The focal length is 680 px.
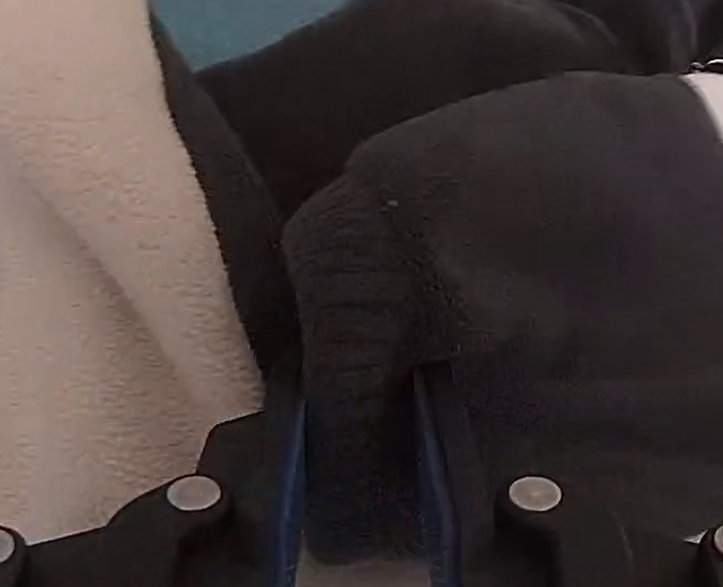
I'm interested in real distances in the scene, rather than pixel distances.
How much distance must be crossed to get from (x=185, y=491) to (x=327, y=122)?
9.7cm

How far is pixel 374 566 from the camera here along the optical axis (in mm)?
131

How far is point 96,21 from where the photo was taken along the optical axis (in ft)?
0.431

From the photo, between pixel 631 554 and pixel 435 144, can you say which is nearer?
pixel 631 554

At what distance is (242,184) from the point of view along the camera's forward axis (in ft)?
0.429

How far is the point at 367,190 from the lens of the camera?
0.380ft

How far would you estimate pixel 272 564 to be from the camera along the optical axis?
73 mm

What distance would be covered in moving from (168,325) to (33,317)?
1.10 inches

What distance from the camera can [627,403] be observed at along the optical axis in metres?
0.136

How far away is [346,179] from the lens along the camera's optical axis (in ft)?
0.388

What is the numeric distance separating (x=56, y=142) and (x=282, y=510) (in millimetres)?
84

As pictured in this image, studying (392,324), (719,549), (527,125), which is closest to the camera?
(719,549)

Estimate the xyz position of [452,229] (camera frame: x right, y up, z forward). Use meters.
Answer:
(0.016, 0.011, 0.118)

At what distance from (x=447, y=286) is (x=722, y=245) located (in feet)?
0.285

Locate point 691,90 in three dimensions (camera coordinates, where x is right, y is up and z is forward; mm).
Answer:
(93, 54, 169)

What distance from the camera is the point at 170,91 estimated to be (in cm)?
13.3

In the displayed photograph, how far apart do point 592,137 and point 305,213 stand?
2.66 inches

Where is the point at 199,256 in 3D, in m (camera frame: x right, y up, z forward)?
(-0.030, 0.006, 0.123)

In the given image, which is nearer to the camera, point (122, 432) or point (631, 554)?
point (631, 554)

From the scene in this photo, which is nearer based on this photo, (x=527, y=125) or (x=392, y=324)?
(x=392, y=324)

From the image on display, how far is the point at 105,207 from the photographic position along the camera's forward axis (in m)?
0.121

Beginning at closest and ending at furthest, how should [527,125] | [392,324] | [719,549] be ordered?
[719,549], [392,324], [527,125]

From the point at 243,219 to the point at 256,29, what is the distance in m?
0.109
